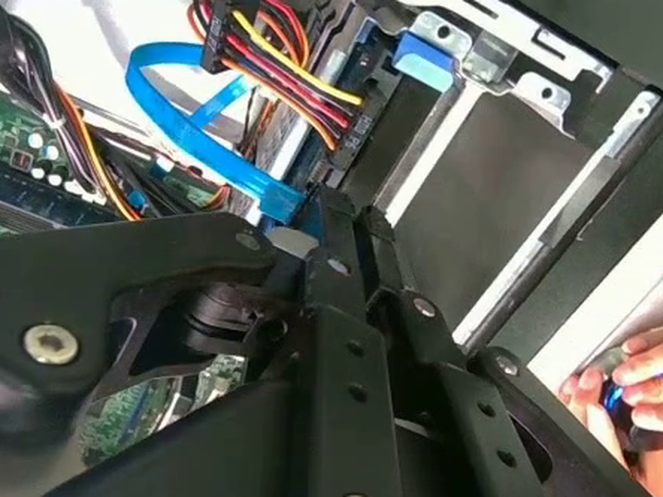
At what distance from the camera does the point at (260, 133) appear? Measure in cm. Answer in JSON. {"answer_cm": 25.4}
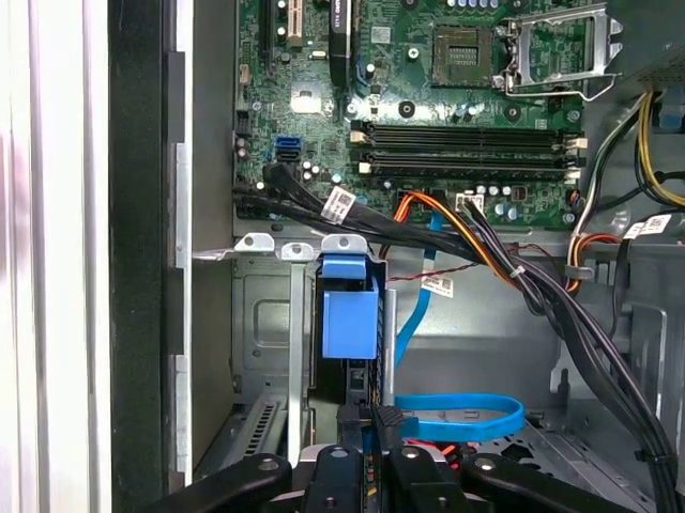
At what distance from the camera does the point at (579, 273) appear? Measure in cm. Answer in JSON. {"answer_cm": 27.8}
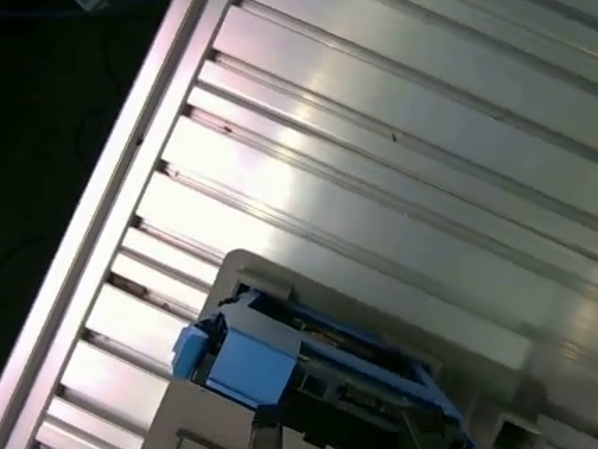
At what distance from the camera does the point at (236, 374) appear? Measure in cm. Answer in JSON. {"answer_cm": 19.4}
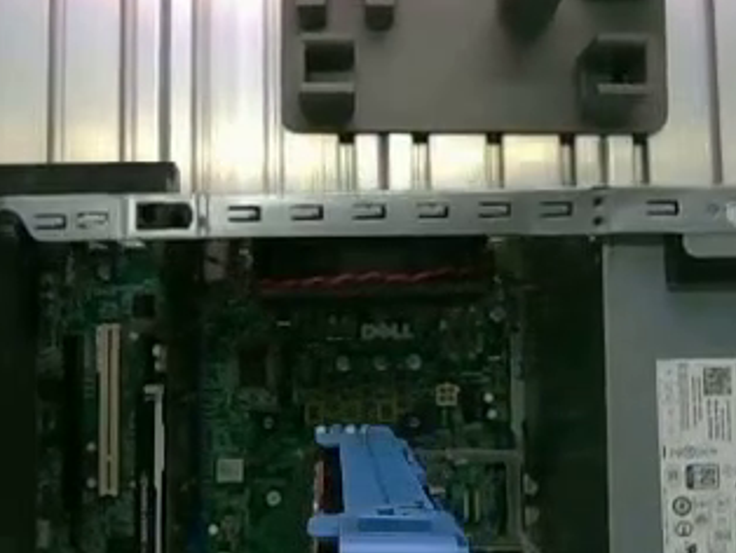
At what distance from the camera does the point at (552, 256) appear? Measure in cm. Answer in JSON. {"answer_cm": 42.6}
